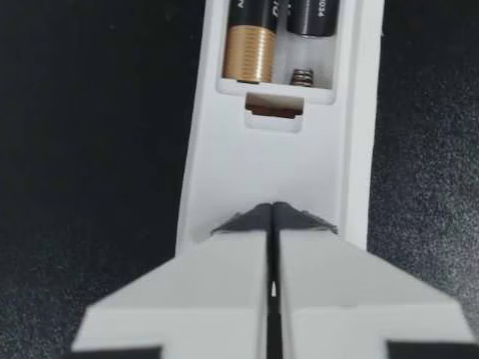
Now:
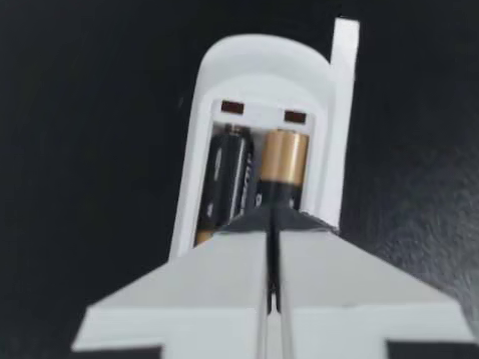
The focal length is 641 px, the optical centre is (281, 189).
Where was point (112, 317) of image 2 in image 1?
on the gripper
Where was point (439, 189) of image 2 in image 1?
out of view
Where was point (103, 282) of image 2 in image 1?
[129, 95]
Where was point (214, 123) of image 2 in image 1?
out of view
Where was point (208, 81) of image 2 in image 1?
out of view
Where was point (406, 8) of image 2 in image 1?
out of view
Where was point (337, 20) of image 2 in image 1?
out of view
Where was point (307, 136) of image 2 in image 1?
out of view
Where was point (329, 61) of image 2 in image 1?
out of view
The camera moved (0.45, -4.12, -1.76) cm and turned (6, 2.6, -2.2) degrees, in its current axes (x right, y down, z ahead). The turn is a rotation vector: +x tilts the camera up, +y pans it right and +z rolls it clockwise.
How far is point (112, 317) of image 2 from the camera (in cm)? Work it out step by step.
Same point in image 1: it moves with the camera, so can't triangulate
Depth: about 6.6 cm
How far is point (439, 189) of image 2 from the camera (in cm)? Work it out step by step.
Same point in image 1: out of view, so can't triangulate
Depth: about 22.7 cm
